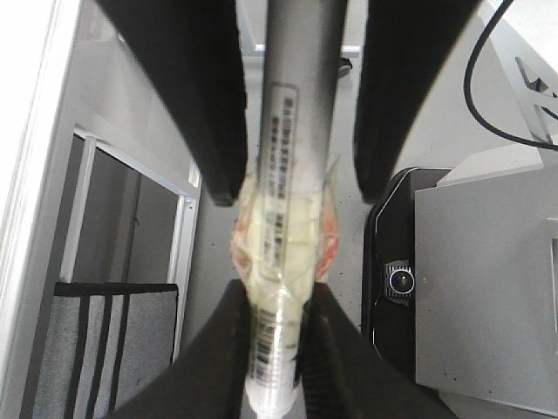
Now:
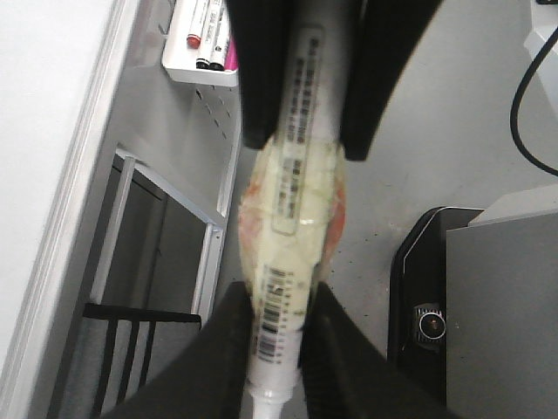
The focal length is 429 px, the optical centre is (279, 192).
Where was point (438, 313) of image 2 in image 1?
[408, 270]
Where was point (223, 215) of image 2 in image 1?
[195, 185]
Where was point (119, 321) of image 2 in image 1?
[92, 297]
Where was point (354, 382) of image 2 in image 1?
on the gripper
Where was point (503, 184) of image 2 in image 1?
[472, 142]
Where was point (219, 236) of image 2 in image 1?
[192, 207]
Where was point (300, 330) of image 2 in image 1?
moved
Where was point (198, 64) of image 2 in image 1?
hidden
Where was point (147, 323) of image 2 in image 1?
[121, 296]
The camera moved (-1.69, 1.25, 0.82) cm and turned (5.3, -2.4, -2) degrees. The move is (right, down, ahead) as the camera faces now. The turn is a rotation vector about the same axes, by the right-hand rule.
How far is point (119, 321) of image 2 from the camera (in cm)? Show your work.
Match in image 1: (92, 297)
Lens distortion: small
Without the rotation = (92, 297) rotated by (-5.3, 2.4, 2) degrees = (104, 331)
Parallax in x = 104 − 119 = -15 px
Pixels from centre = 104 − 279 = -175 px
Depth = (focal length × move right − pixels from centre × move ahead) ÷ parallax = (429 × (-1.69) − (-175) × 0.82) ÷ (-15) = (-725.01 − (-143.5)) ÷ (-15) = -581.51 ÷ (-15) = 38.8 cm
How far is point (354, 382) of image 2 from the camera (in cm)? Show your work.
Match in image 1: it moves with the camera, so can't triangulate
Depth ≈ 7.1 cm
